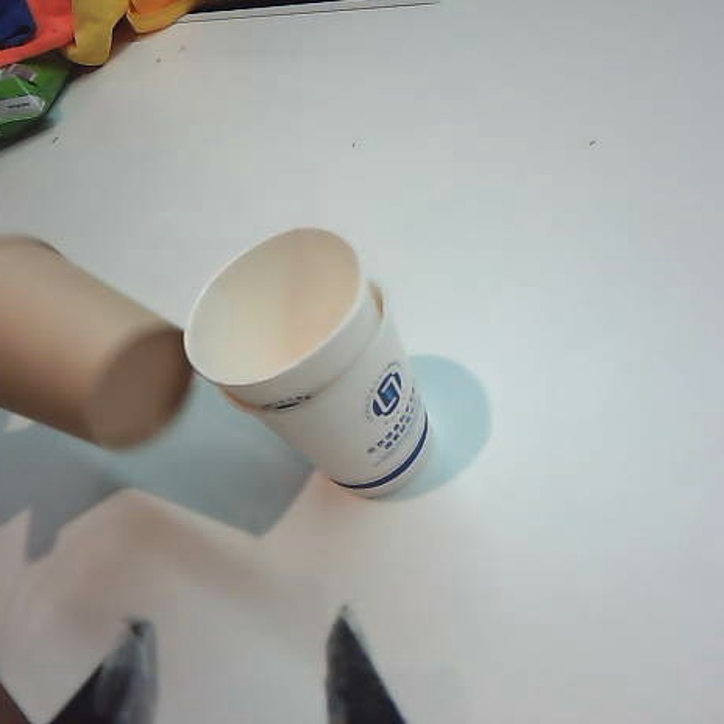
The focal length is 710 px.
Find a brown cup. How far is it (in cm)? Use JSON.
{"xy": [33, 337], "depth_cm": 26.0}
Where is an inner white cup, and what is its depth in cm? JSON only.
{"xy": [287, 314], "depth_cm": 29.3}
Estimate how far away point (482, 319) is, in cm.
35.0
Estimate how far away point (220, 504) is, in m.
0.350
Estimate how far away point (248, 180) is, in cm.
53.2
